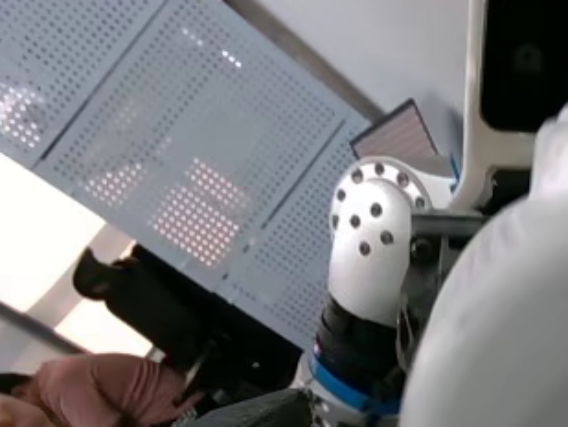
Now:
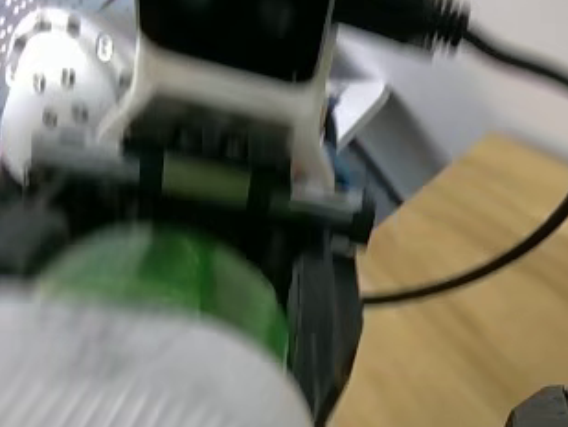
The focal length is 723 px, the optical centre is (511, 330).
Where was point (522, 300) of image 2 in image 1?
out of view
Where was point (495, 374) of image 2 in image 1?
out of view
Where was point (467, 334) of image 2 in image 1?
out of view
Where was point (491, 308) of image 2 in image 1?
out of view
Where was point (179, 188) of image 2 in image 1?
hidden
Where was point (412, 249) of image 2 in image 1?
out of view
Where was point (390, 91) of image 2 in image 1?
hidden
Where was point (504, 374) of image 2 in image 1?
out of view
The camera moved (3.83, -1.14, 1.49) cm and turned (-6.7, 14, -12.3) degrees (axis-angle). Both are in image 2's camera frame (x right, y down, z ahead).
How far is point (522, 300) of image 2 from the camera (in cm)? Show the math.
Match in image 1: out of view, so can't triangulate
Estimated depth ≈ 52.2 cm
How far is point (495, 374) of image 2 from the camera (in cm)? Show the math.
Match in image 1: out of view, so can't triangulate
Estimated depth ≈ 49.1 cm
